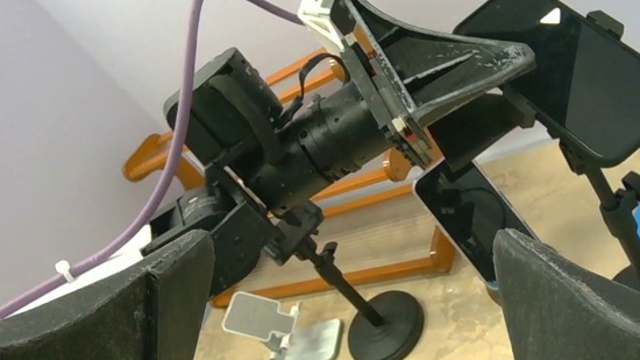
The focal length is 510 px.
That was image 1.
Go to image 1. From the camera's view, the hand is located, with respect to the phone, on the left.
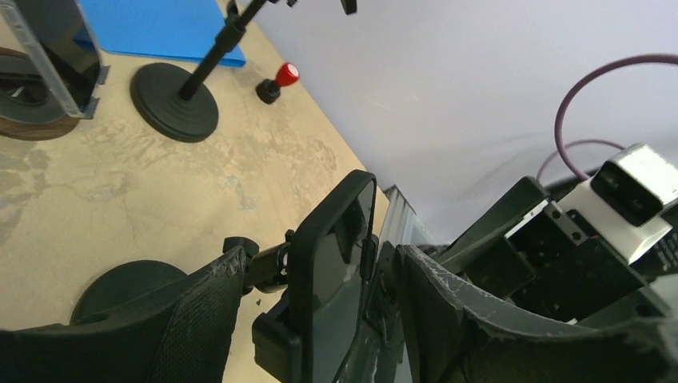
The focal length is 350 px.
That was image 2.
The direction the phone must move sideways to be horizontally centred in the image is right.
